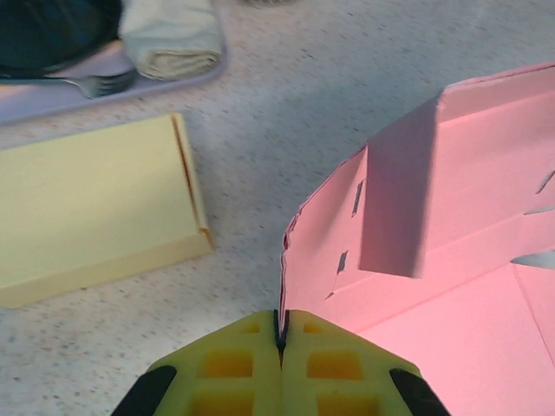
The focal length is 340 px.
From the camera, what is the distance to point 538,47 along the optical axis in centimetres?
36.7

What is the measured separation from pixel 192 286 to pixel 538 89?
0.23 meters

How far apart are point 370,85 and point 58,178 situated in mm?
284

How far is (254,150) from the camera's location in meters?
0.30

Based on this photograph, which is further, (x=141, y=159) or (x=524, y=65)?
(x=524, y=65)

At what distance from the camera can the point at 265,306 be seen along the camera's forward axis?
25.0cm

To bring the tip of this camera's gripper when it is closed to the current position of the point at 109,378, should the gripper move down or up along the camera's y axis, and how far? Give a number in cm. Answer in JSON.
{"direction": "down", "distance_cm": 8.2}

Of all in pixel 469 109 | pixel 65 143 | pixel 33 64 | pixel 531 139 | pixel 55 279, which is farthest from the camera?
pixel 33 64

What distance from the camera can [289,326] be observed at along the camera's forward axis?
80mm

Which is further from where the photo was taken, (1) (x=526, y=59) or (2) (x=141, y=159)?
(1) (x=526, y=59)

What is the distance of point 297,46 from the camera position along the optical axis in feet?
1.14

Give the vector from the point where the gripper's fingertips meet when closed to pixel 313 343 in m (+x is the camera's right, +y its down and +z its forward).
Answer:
(0.006, -0.005, -0.022)

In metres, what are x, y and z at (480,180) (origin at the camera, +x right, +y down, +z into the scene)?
(0.102, -0.013, 0.168)

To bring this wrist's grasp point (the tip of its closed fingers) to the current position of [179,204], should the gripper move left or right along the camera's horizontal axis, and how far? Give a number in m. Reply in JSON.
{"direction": "left", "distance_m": 0.069}

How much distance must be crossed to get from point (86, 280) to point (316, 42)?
0.31m

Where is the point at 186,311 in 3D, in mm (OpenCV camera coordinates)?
(-66, 76, 246)

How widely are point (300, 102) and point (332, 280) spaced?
0.20 metres

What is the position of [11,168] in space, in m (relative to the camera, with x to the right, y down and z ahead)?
(-0.186, -0.027, 0.234)

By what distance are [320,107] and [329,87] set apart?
0.03m

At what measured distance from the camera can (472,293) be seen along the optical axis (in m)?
0.25

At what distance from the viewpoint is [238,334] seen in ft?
0.25

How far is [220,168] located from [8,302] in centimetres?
18.0

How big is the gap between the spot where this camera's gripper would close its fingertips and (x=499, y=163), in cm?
14.1

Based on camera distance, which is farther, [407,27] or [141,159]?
[407,27]

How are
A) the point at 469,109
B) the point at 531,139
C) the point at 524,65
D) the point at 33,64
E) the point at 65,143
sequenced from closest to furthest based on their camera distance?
the point at 469,109 → the point at 531,139 → the point at 65,143 → the point at 33,64 → the point at 524,65

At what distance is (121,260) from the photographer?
8.81 inches

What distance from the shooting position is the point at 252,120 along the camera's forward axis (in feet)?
1.02
